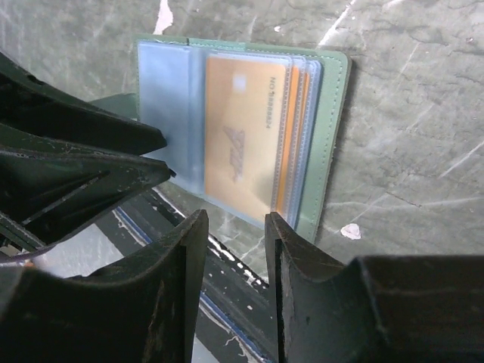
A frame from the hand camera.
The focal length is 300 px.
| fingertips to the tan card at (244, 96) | 6.0 cm. |
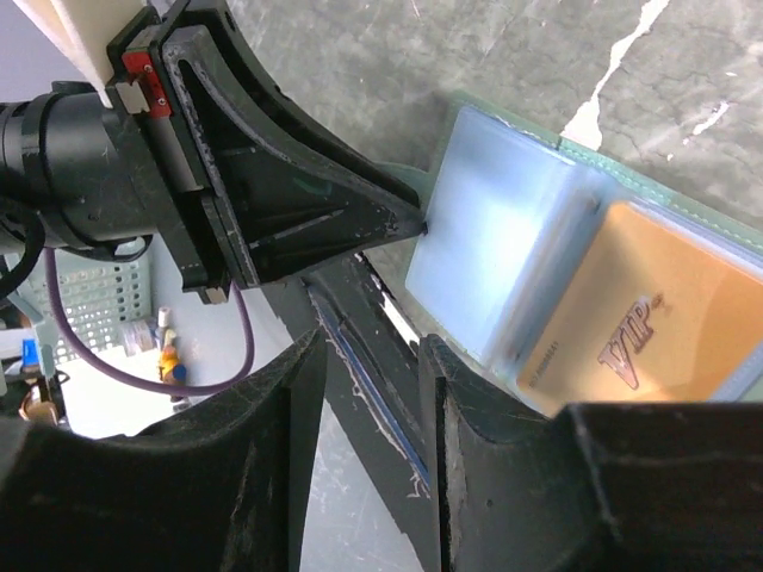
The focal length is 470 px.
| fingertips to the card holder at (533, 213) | 7.6 cm. |
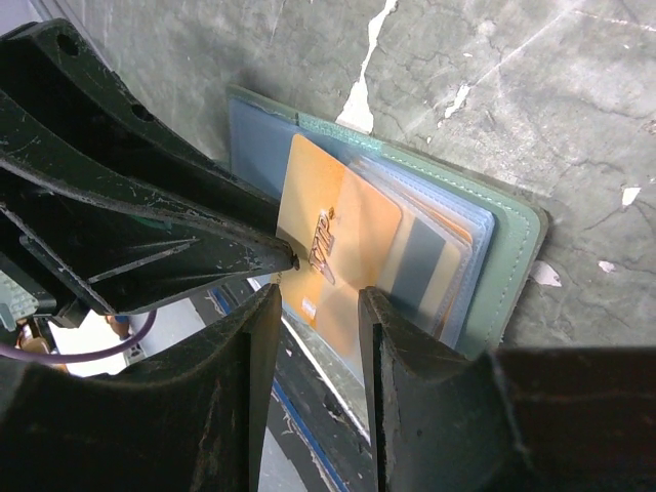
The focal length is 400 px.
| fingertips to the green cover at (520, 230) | 7.1 cm. |
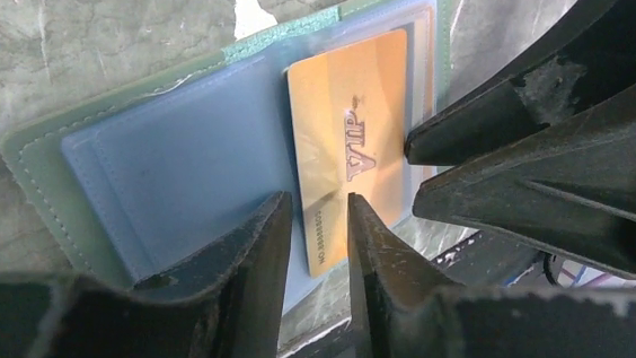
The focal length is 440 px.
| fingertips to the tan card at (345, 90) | 4.1 cm. |
